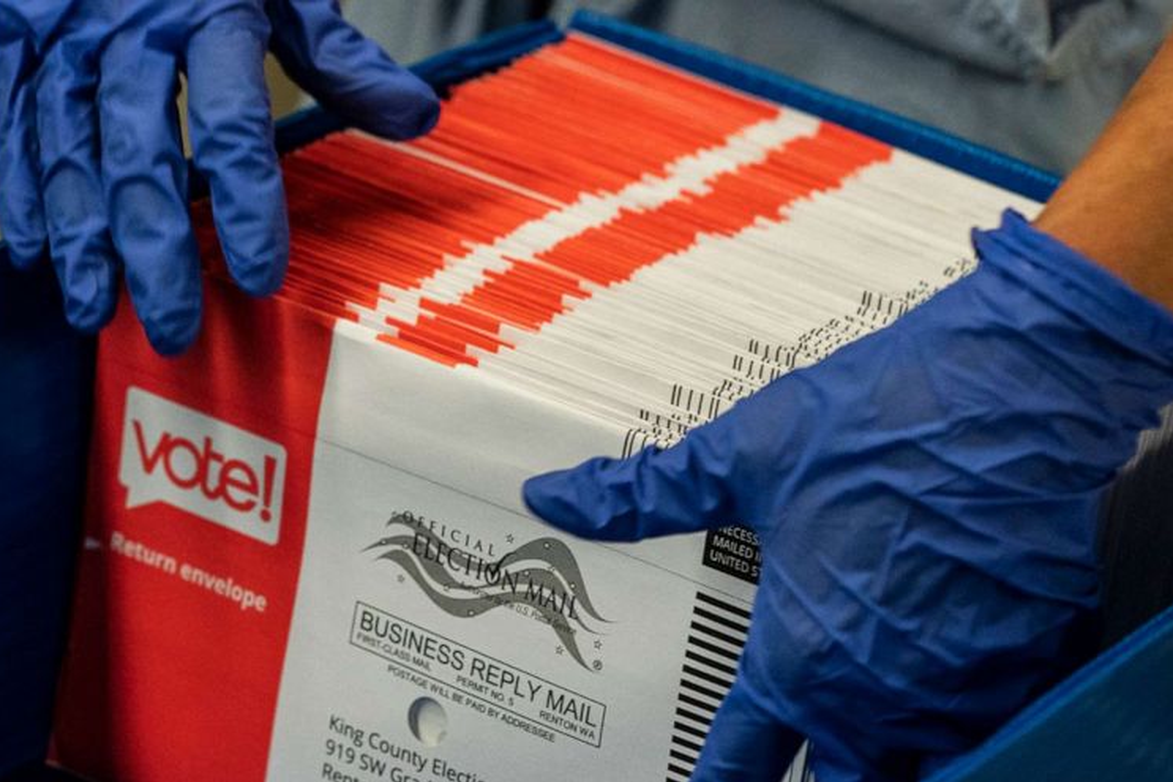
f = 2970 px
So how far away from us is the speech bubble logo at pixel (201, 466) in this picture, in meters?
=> ~0.927 m.
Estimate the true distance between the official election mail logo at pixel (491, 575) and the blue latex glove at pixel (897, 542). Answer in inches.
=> ~5.6 in.
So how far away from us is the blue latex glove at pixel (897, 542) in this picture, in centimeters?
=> ~79.3 cm.
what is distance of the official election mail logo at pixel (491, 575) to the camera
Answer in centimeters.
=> ~88.3 cm.
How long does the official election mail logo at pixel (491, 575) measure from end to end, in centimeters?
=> ~7.2 cm.
